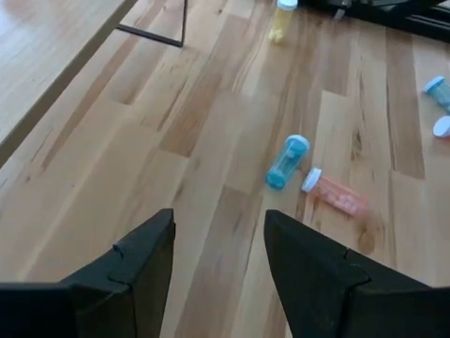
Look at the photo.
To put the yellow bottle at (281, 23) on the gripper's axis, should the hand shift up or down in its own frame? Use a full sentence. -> To aim directly at the yellow bottle at (281, 23), the end effector must shift, in its own frame, up.
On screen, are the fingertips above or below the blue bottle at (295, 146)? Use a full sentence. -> In the picture, the fingertips are below the blue bottle at (295, 146).
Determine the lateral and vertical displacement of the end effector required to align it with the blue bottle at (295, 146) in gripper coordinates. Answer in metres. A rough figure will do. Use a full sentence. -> In the gripper's frame, pointing the fingers straight at the blue bottle at (295, 146) calls for a shift of 0.10 m to the right and 0.03 m down.
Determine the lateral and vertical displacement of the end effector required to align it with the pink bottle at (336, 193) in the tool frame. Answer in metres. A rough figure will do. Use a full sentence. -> The alignment correction needed for the pink bottle at (336, 193) in the tool frame is 0.13 m to the right and 0.07 m down.
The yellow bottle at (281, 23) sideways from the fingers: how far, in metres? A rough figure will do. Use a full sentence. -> The off-center distance of the yellow bottle at (281, 23) from the gripper centerline is 0.11 m to the right.
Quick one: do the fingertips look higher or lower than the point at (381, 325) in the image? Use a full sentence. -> In the image, the fingertips appear higher than the point at (381, 325).
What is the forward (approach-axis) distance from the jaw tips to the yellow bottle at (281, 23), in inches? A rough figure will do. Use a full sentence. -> Ignoring sideways offset, the yellow bottle at (281, 23) is ahead of the fingertips along the gripper's axis by 15 in.
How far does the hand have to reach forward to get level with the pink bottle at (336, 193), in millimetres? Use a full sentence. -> Moving straight along its axis, the tool tip reaches the level of the pink bottle at (336, 193) after 192 mm.
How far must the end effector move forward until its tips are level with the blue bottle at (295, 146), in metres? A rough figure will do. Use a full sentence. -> Projected onto the approach axis, the distance from the fingertips to the blue bottle at (295, 146) comes to 0.23 m.
